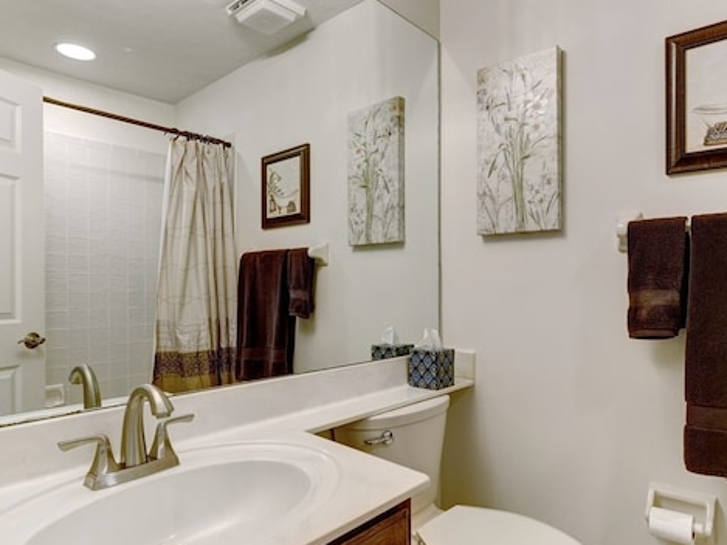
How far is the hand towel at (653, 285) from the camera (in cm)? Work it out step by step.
Edge pixels: (657, 218), (657, 339)
Actual size ≈ 31.5 cm
Size in the image = 339 - 218 = 121 px
Focal length ≈ 460 px
Distance from the camera = focal length · actual size / size in the image = 460 · 31.5 / 121 = 119.8 cm
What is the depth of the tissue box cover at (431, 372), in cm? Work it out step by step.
Edge pixels: (407, 369), (454, 369)
Actual size ≈ 16.5 cm
Size in the image = 454 - 407 = 47 px
Distance from the camera = focal length · actual size / size in the image = 460 · 16.5 / 47 = 161.5 cm
